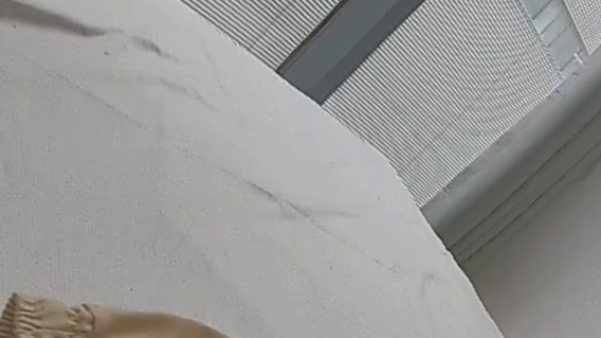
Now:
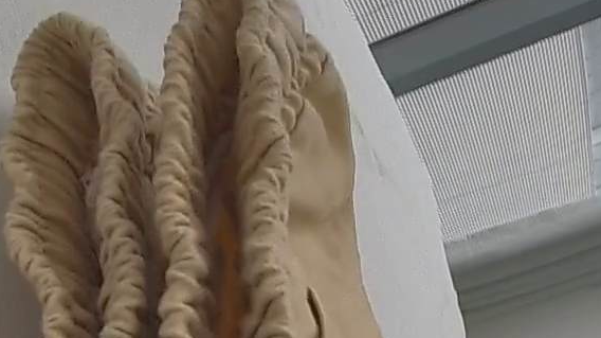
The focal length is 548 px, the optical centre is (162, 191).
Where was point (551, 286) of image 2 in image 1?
[540, 197]
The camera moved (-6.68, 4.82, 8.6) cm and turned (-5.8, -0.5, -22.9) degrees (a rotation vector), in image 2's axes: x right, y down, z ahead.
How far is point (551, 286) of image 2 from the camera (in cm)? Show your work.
Match in image 1: (540, 197)
Lens distortion: too large to triangulate
Depth ≈ 163.8 cm
